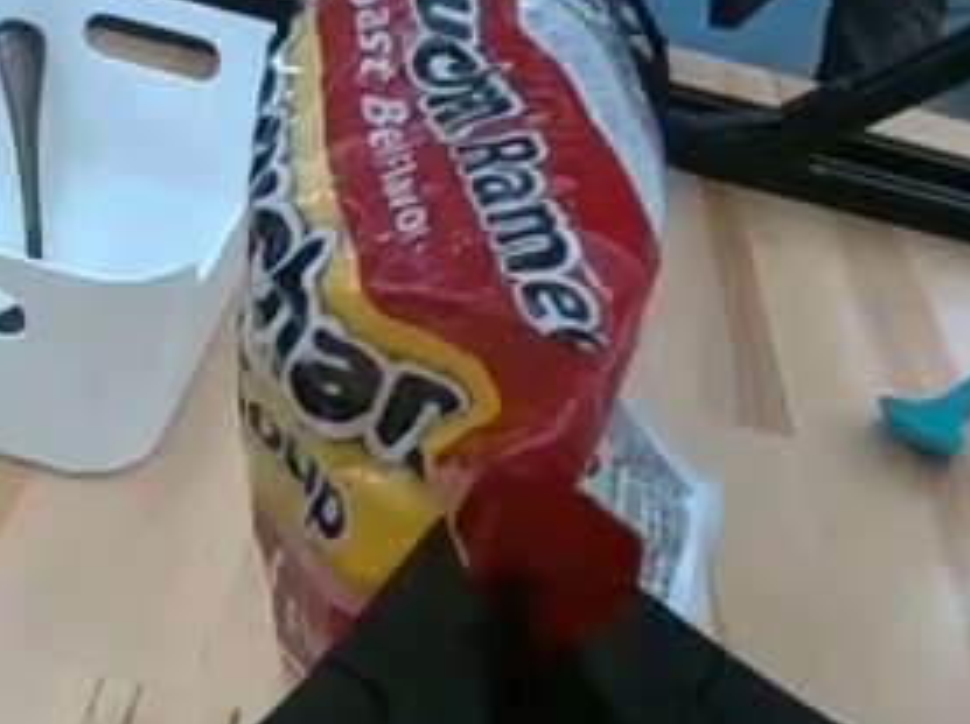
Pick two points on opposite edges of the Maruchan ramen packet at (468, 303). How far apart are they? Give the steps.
True span ≈ 3.8 cm
Endpoints: (246, 287), (637, 316)
Span in the image = √((637 - 246)² + (316 - 287)²) = 392 px
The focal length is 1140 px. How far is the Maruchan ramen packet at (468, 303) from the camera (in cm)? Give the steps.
Distance = focal length × true span / span in the image = 1140 × 3.8 / 392 = 11.1 cm
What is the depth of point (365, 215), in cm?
10.9
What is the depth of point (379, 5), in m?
0.128
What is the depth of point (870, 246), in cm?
59.5
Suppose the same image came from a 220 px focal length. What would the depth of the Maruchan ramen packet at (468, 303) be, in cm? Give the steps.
Distance = focal length × true span / span in the image = 220 × 3.8 / 392 = 2.1 cm
